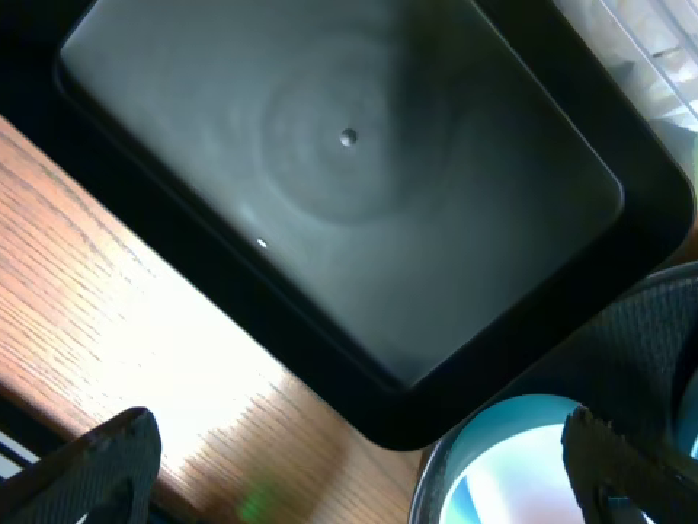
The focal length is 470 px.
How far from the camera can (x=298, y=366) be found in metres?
0.238

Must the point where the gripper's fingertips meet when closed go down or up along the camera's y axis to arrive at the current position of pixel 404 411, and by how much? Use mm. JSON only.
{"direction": "down", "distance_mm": 49}

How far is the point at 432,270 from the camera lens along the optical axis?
25.0 cm

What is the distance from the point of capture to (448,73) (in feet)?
0.730

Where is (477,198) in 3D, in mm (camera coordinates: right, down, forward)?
(65, -32, 239)

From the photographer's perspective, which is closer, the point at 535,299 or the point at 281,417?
the point at 535,299

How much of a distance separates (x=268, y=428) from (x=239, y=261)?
4.13 inches

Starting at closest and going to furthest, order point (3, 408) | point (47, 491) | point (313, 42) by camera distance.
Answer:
1. point (47, 491)
2. point (313, 42)
3. point (3, 408)

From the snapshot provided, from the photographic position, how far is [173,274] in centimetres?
25.6

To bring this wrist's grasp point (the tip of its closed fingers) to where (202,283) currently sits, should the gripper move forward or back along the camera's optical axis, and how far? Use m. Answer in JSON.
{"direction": "forward", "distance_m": 0.131}

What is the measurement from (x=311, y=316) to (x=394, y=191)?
0.267 feet

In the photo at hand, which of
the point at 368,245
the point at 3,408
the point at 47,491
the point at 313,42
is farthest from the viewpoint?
the point at 3,408

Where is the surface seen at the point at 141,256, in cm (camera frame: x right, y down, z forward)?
(-11.0, -0.3, 25.5)

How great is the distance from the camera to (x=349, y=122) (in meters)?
0.231

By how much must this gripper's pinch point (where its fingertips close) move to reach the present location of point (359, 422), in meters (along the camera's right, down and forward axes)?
(0.004, 0.048, 0.146)

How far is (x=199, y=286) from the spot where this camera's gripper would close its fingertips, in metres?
0.148

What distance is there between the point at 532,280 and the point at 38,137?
0.812ft

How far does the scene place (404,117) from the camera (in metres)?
0.229

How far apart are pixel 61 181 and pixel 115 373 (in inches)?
4.35

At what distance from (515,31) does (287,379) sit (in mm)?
214

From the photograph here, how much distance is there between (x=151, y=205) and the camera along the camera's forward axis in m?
0.235

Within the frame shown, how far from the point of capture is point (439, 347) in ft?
0.861

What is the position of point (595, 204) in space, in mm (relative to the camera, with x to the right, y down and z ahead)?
(126, -29, 237)

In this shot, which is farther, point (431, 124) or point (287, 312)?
point (287, 312)

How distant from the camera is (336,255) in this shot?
0.250m

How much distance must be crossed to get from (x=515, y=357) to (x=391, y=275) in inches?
2.98
